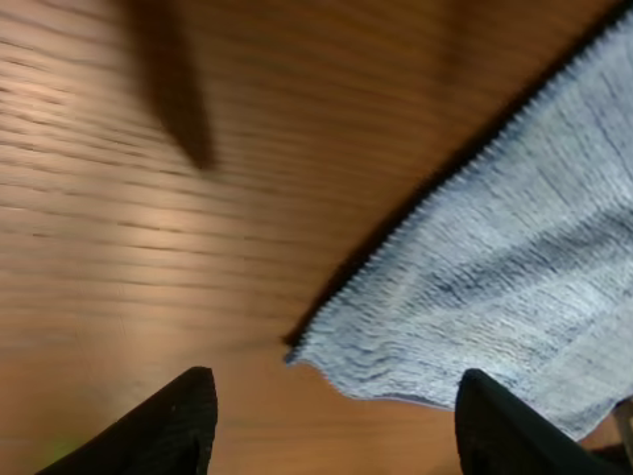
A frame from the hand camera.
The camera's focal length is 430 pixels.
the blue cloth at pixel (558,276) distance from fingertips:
5.4in
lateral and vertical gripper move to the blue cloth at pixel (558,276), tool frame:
right by 4.0in, down by 1.0in
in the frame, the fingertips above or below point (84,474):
above
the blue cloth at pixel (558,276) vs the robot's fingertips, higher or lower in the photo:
higher
